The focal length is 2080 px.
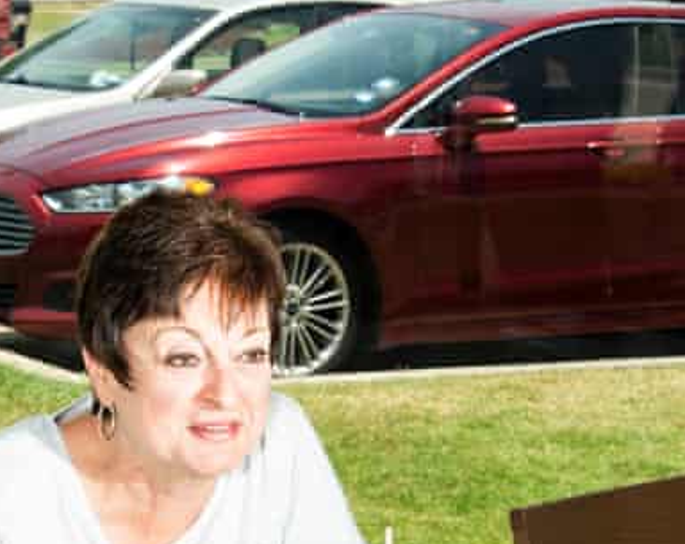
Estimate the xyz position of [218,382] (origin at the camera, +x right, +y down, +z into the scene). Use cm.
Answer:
(-13, 12, 221)

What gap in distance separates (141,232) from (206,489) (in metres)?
0.30

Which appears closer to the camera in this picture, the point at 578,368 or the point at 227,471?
the point at 227,471

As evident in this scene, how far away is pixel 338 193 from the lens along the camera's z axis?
177 inches

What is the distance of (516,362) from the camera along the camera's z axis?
458 centimetres

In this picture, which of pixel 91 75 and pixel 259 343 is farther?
pixel 91 75

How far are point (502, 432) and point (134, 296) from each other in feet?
8.45

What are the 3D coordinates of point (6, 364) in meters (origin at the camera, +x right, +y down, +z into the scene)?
(-0.69, 0.19, 4.25)

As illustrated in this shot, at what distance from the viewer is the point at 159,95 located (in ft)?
14.3

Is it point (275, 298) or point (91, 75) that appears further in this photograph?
point (91, 75)

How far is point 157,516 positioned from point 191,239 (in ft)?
1.02

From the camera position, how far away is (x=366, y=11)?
4.45 meters

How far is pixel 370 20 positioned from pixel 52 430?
235cm

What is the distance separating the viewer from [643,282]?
15.1ft

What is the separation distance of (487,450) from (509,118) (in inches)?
29.6

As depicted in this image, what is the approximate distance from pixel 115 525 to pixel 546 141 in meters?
2.46

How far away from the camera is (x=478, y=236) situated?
178 inches

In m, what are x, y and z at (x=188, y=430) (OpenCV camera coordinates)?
(-0.16, 0.17, 2.20)

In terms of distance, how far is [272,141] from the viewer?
4.45 meters

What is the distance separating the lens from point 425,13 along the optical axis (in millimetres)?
4561

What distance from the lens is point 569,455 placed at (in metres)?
4.79
